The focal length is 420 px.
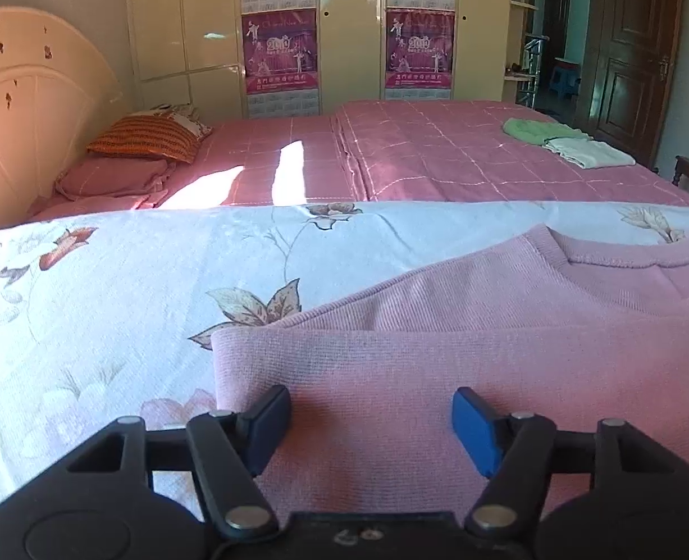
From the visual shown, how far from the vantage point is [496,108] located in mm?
1635

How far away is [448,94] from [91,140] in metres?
1.895

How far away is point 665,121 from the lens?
2.208 metres

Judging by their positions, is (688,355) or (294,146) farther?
(294,146)

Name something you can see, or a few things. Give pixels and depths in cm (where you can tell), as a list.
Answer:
- floral bedsheet (103,311): 20.5 cm
- pink knit sweater (496,367): 17.0 cm
- orange pillow (148,137): 128.6 cm
- pink checked cover (440,154): 112.2 cm
- cream headboard (8,114)
- wardrobe (350,13): 190.4 cm

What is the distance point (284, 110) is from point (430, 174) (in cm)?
146.6

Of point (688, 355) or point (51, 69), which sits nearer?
point (688, 355)

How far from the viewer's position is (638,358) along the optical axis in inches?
6.24

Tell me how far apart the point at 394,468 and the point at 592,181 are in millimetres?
1140

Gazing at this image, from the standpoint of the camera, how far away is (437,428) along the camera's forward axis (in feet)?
0.483

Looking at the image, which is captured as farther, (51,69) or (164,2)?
(164,2)

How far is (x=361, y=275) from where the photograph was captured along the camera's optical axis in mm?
228

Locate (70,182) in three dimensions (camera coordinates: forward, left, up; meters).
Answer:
(1.116, 0.886, 0.322)

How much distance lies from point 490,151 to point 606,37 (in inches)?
102.56

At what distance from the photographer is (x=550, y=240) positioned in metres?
0.239

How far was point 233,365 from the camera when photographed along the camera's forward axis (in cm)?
16.9

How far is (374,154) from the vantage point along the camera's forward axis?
3.758ft

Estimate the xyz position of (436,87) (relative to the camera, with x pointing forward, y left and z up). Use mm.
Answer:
(2208, -511, 1117)
